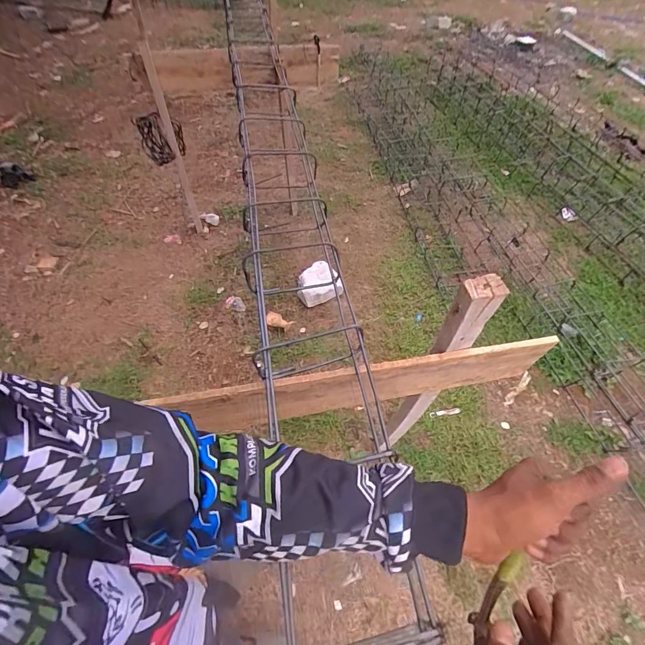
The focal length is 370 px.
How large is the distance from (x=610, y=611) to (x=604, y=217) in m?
1.886

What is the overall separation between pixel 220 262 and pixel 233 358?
59.9 centimetres

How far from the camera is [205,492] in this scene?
294 millimetres

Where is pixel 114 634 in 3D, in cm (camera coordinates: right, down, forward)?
(-14.2, 21.3, 25.3)

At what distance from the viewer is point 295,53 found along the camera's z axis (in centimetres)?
156.2

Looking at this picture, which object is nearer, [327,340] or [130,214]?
[327,340]

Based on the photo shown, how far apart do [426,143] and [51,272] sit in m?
2.273

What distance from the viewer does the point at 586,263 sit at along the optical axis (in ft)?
6.350

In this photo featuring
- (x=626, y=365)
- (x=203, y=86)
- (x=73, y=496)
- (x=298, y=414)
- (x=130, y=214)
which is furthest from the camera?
(x=130, y=214)

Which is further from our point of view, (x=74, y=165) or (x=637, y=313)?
(x=74, y=165)

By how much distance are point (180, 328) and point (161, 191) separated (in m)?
1.057

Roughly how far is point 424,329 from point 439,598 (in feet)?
3.260

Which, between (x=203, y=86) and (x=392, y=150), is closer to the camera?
(x=203, y=86)

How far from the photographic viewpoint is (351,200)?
7.231ft

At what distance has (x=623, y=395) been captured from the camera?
4.734 feet

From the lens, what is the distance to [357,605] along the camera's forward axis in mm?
1098

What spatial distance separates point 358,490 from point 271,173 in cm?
211.6

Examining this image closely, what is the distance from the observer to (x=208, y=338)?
168.6 centimetres

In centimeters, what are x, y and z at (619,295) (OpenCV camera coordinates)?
(143.3, -12.8, 179.3)

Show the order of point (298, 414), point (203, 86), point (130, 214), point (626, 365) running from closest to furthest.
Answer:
point (298, 414) → point (626, 365) → point (203, 86) → point (130, 214)

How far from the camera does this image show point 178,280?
1.873m

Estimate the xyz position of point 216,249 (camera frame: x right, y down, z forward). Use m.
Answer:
(-0.570, -0.392, 2.003)

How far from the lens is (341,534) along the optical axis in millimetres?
298
